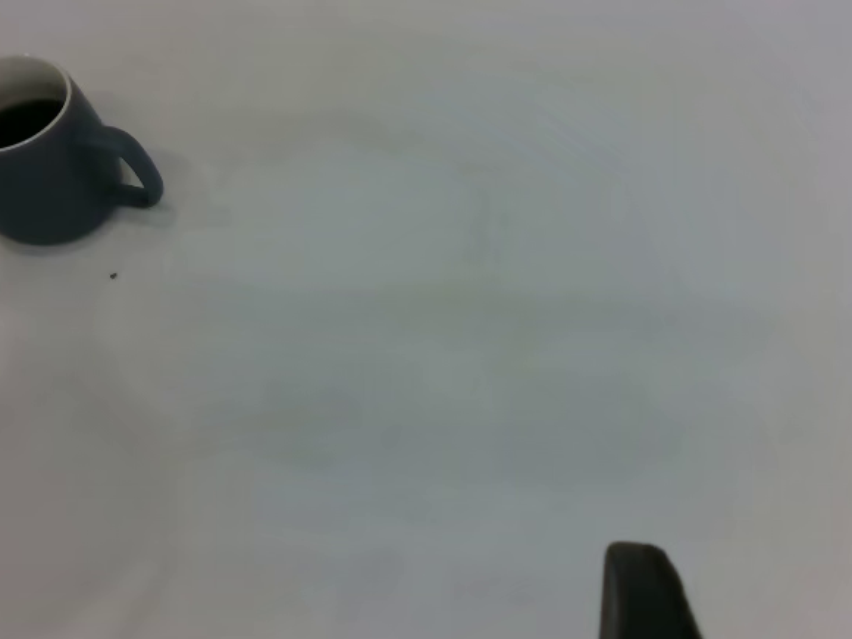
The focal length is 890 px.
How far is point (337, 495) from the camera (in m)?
0.488
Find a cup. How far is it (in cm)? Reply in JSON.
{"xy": [40, 178], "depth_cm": 51.7}
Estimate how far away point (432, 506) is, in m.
0.486
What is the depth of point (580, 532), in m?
0.480
